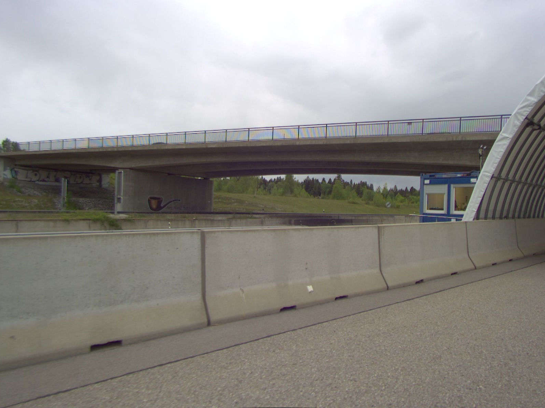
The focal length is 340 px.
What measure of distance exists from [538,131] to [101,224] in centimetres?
2244

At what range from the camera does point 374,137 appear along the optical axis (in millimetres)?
26315

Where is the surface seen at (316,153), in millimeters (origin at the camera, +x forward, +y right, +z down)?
(30559, 4037, -4465)

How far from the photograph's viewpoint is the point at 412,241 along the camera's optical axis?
6.91 meters

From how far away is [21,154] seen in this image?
47.6 meters

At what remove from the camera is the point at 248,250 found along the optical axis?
469cm

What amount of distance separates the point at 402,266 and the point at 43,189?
58442mm

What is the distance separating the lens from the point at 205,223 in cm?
2643

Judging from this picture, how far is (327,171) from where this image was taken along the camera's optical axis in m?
40.6

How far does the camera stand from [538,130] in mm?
10478

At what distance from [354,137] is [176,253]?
27704 millimetres

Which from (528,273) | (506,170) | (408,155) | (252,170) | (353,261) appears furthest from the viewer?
(252,170)

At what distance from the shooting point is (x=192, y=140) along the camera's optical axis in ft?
113

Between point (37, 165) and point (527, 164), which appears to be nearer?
point (527, 164)

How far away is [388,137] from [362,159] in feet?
11.0

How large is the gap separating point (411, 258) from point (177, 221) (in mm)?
20514

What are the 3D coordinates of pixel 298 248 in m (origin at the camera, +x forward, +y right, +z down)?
(5.19, 0.40, 0.66)

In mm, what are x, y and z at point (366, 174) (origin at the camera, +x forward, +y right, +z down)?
(38624, 10883, -3236)

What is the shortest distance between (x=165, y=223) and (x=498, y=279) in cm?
2124

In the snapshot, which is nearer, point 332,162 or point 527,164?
point 527,164

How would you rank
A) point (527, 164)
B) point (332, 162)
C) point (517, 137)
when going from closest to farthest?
point (517, 137) → point (527, 164) → point (332, 162)

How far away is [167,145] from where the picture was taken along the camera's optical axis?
35.6 m

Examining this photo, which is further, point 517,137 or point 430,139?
point 430,139
